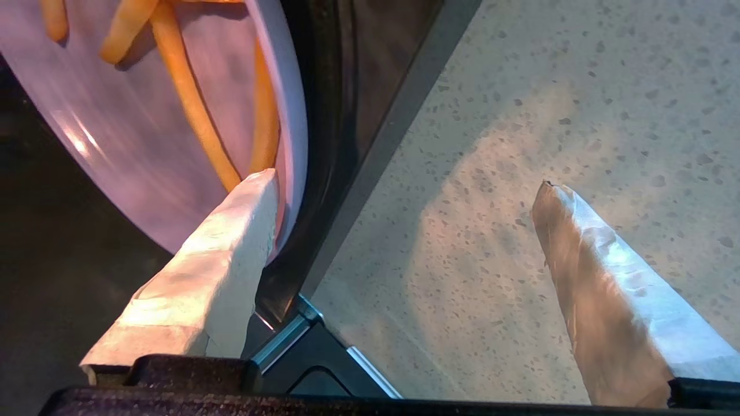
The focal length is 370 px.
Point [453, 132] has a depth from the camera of 15.9 cm.
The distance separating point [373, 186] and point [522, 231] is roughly 7.7 cm.
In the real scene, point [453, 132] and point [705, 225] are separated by 9.4 cm, point to point.
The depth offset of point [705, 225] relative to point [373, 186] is -7.3 cm.
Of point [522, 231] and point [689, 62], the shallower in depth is point [689, 62].
